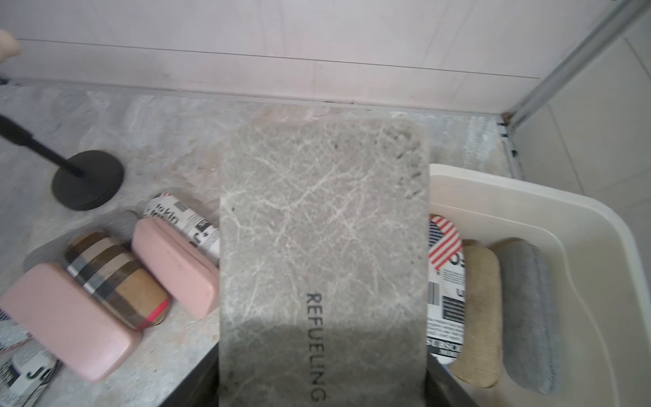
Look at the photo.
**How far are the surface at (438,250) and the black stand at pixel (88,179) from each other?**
Approximately 601 millimeters

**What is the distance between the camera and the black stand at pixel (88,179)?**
Approximately 425 millimeters

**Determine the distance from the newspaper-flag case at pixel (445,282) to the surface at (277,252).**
Approximately 270 millimeters

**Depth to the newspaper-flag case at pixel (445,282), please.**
Approximately 270 millimeters

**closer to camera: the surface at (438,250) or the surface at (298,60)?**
The surface at (438,250)

